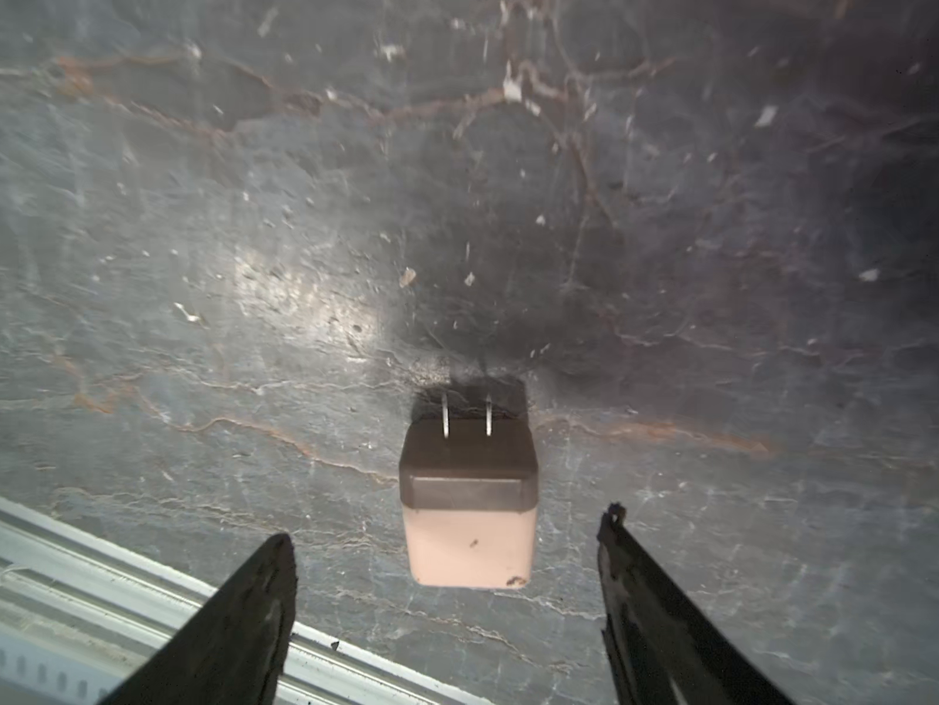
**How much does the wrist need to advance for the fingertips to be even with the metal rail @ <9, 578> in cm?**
5.5cm

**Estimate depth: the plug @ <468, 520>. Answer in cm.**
11.8cm

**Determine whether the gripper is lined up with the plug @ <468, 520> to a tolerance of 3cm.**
Yes

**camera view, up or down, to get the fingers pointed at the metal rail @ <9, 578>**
Down

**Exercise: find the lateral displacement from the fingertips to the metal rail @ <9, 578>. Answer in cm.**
20.4cm to the left

